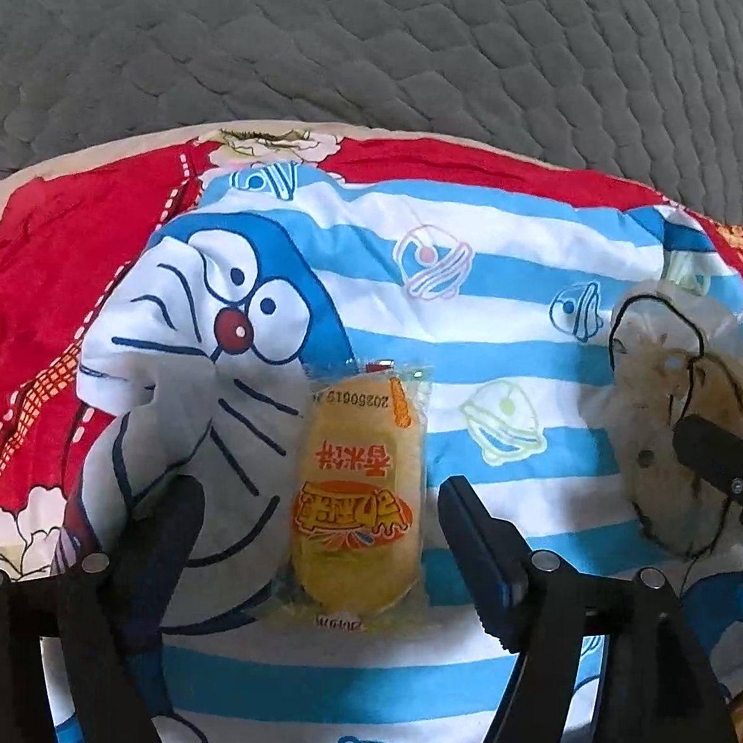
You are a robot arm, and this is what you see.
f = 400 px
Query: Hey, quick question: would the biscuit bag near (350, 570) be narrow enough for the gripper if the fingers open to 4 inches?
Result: Yes
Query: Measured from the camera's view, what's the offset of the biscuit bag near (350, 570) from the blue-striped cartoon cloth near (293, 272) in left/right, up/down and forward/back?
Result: Right: 0.8 inches, down: 3.8 inches, back: 2.1 inches
